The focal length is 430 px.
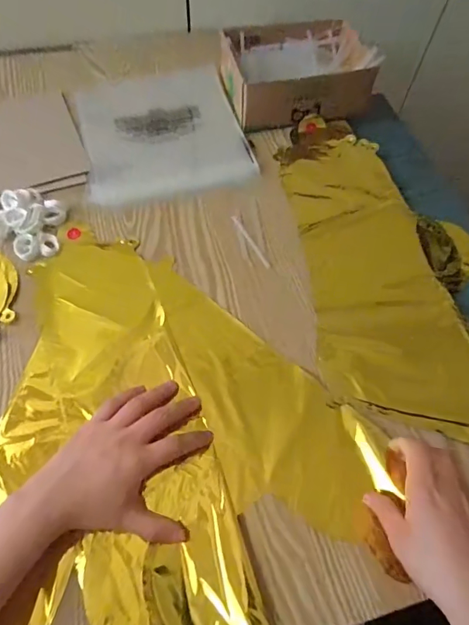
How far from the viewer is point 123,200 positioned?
0.529m

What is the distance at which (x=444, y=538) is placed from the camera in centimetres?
29.7

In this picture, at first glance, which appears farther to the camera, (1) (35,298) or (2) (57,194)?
(2) (57,194)

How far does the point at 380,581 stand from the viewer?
0.342m

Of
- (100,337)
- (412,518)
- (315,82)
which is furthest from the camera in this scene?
(315,82)

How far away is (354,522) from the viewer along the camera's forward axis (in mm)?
362

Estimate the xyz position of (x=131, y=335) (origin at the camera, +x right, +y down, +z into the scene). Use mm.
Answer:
(-105, 24, 437)

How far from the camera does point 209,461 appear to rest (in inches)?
15.05

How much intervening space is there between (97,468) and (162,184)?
35.3cm

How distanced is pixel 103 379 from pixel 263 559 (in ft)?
0.701

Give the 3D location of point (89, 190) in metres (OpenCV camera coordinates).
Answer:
(-0.180, -0.151, 0.533)

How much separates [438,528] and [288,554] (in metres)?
0.120

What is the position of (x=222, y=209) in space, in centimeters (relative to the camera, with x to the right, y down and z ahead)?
(-1.5, -12.4, 52.1)

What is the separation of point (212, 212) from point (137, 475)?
0.311 meters

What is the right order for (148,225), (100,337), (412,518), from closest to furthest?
(412,518) < (100,337) < (148,225)

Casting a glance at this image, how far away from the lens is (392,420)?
1.324 ft

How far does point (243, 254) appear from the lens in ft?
1.612

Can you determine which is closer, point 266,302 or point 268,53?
point 266,302

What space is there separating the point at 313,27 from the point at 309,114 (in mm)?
137

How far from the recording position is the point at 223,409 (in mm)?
407

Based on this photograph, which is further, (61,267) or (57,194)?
(57,194)

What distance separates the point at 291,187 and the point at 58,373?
1.165ft

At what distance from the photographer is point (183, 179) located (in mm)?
549
